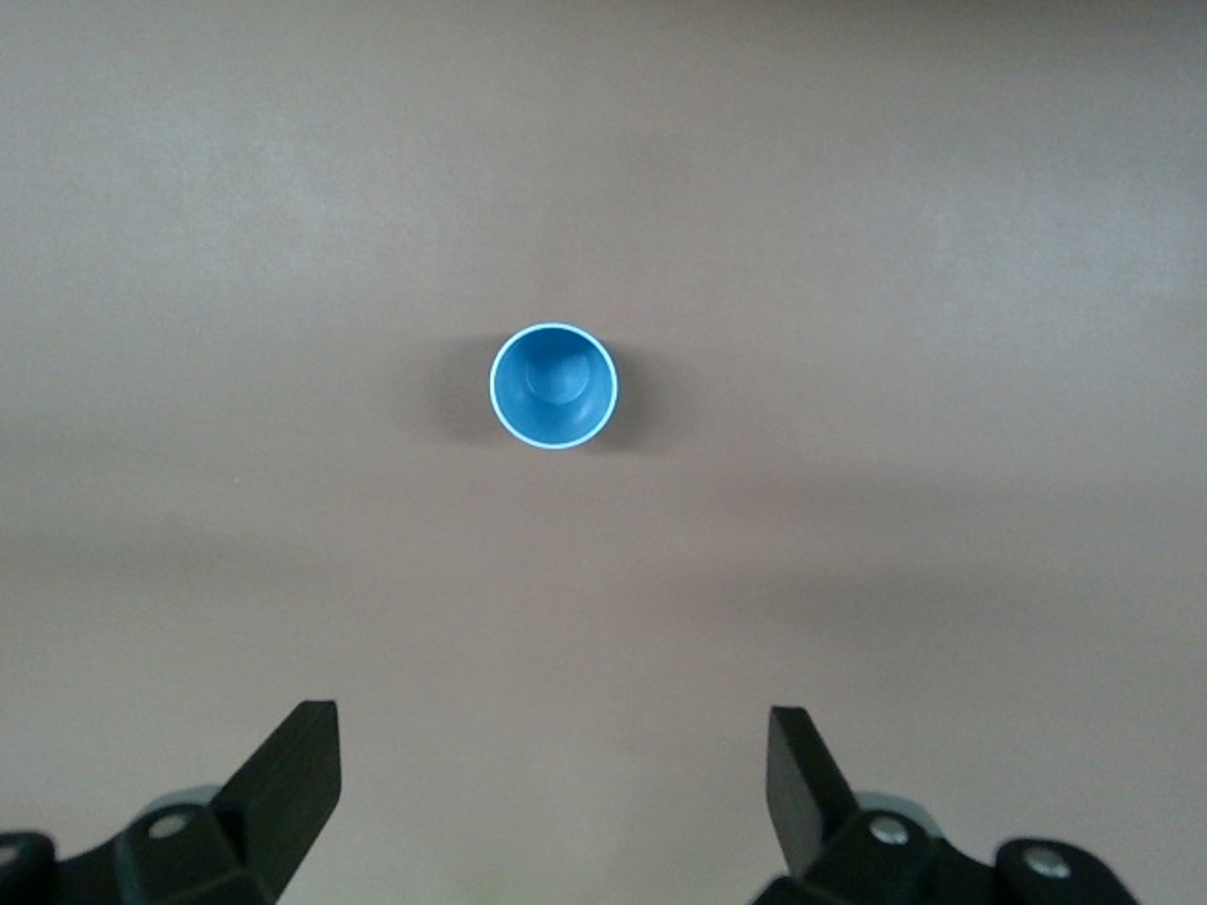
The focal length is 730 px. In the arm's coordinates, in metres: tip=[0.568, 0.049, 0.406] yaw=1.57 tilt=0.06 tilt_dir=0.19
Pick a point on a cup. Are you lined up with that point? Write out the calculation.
Cup: at (555, 387)
Spot straight below the gripper: (583, 442)
Error right in the picture ≈ -0.021 m
Error up in the picture ≈ 0.043 m
Picture right, in the arm's axes = (cos(yaw), sin(yaw)) = (cos(1.57), sin(1.57)) = (0.001, 1.000)
Picture up, in the arm's axes = (-sin(yaw), cos(yaw)) = (-1.000, 0.001)
Move = error right * picture right + error up * picture up = -0.021 * (0.001, 1.000) + 0.043 * (-1.000, 0.001) = (-0.043, -0.021) m
Target = tip + move = (0.568, 0.049) + (-0.043, -0.021) = (0.525, 0.028) m
Distance to move = sqrt((-0.043)^2 + (-0.021)^2) = 0.048 m
Lined up (within 0.02 m)? 0.048 >= 0.02, so no
